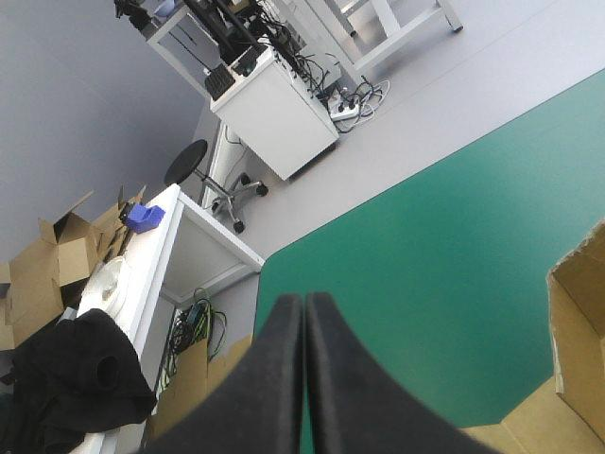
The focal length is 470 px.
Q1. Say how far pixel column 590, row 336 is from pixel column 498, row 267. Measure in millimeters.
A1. Straight line: 118 millimeters.

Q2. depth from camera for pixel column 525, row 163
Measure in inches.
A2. Depth: 20.7 inches.

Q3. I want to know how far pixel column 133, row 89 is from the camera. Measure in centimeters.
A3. That's 363.2 centimeters.

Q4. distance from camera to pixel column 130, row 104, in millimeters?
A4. Depth: 3548 millimeters.

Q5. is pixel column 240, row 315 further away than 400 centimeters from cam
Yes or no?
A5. no

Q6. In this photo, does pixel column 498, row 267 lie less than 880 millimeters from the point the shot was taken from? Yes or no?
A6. yes

